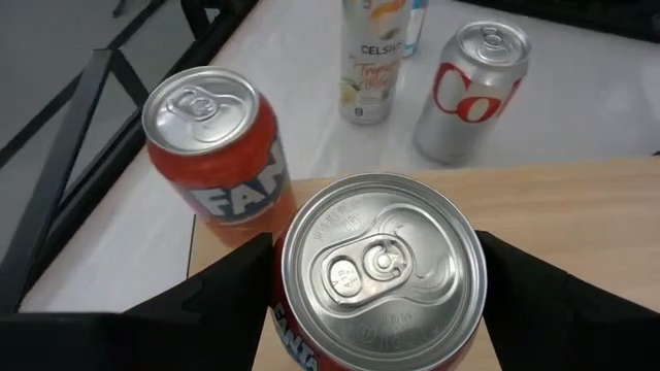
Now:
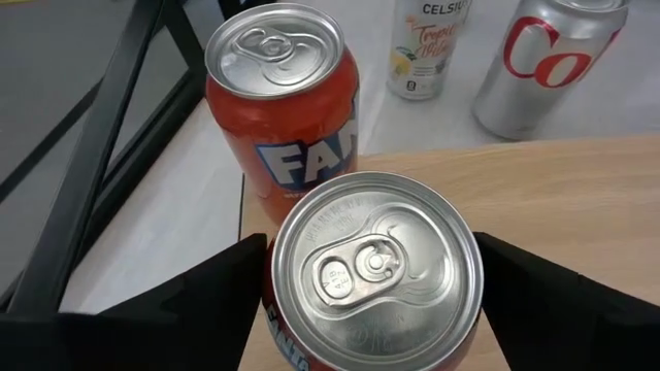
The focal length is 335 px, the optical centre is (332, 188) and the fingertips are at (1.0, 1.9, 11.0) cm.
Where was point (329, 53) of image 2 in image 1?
[247, 110]
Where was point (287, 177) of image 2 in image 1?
[218, 211]
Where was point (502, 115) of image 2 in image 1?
[437, 143]
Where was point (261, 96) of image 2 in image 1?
[189, 152]
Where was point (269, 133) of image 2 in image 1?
[200, 180]
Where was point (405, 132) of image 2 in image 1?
[354, 154]
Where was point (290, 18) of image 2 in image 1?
[216, 77]
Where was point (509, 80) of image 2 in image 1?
[440, 114]
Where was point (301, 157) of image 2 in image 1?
[226, 196]
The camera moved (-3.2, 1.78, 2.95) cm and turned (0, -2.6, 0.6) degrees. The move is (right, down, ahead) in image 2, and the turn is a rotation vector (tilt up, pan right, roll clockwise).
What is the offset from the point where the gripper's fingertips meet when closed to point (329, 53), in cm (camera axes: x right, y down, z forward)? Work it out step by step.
Same point in image 1: (247, 110)
Lens distortion: small
With the camera's turn undone = (247, 110) rotated by (0, 2.6, -0.6) degrees = (262, 112)
Parallax in x = 262 − 329 = -67 px
Pixels from centre = 262 − 332 = -70 px
Depth = (focal length × move right − pixels from centre × move ahead) / parallax = (335 × (-3.2) − (-70) × 2.95) / (-67) = (-1072 − (-206.5)) / (-67) = -865.5 / (-67) = 12.9 cm
Right of the camera = (x − centre x) × depth / focal length = (329 − 332) × 12.9 / 335 = -0.1 cm
Down from the camera = (y − centre y) × depth / focal length = (53 − 188) × 12.9 / 335 = -5.2 cm
From the fingertips = (right, down, depth) − fingertips = (-0.1, -5.2, 12.9) − (1.0, 1.9, 11.0) = (-1.1, -7.1, 1.9) cm
Is that point where the fingertips would close? no
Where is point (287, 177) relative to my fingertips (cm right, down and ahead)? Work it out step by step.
Same point in image 1: (218, 211)
Lens distortion: small
With the camera's turn undone = (218, 211) rotated by (0, 2.6, -0.6) degrees = (235, 212)
Parallax in x = 235 − 287 = -52 px
Pixels from centre = 235 − 332 = -97 px
Depth = (focal length × move right − pixels from centre × move ahead) / parallax = (335 × (-3.2) − (-97) × 2.95) / (-52) = (-1072 − (-286.15)) / (-52) = -785.85 / (-52) = 15.1 cm
Right of the camera = (x − centre x) × depth / focal length = (287 − 332) × 15.1 / 335 = -2.0 cm
Down from the camera = (y − centre y) × depth / focal length = (177 − 188) × 15.1 / 335 = -0.5 cm
From the fingertips = (right, down, depth) − fingertips = (-2.0, -0.5, 15.1) − (1.0, 1.9, 11.0) = (-3.0, -2.4, 4.1) cm
Is that point where the fingertips would close? no
